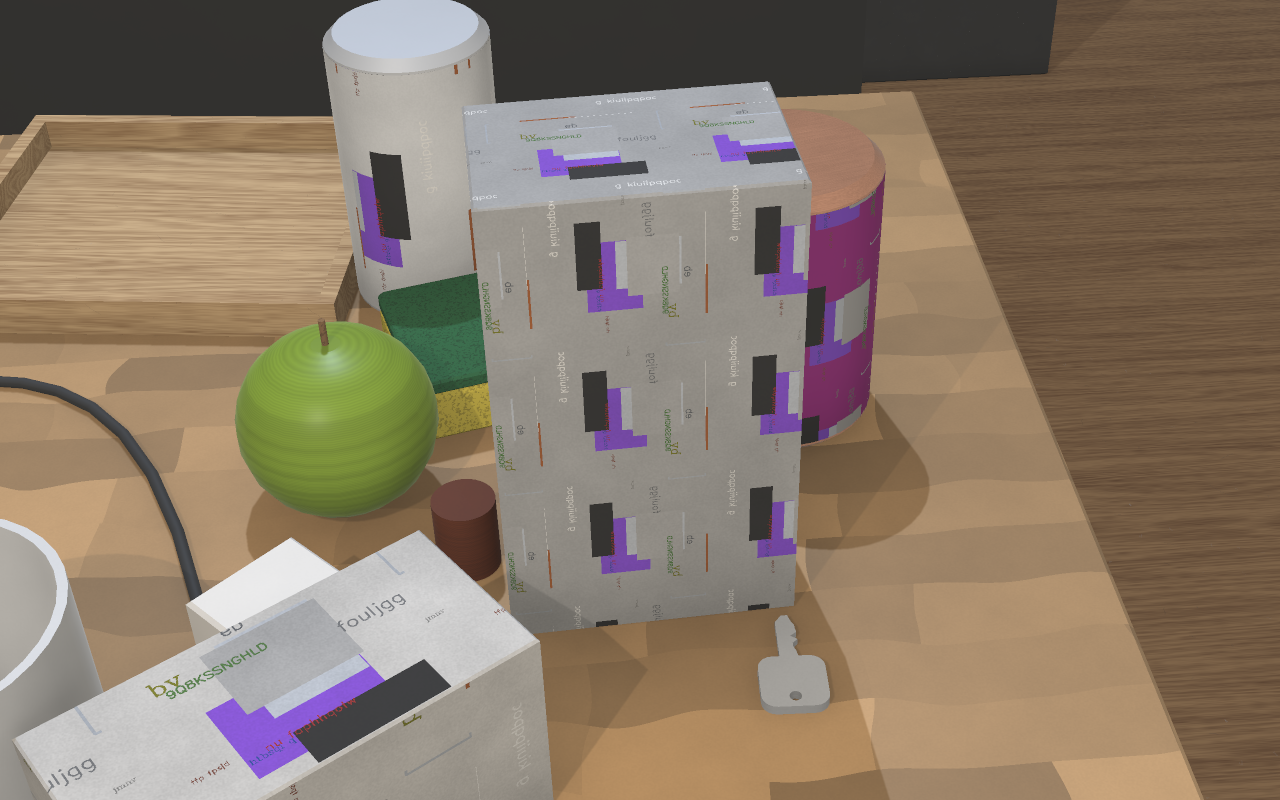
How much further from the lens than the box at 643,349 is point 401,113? 15.1 centimeters
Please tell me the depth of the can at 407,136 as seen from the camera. 65.7 centimeters
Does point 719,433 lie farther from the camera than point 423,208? Nope
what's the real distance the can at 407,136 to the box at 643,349 20.2 centimeters
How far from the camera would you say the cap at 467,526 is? 57.1 centimeters
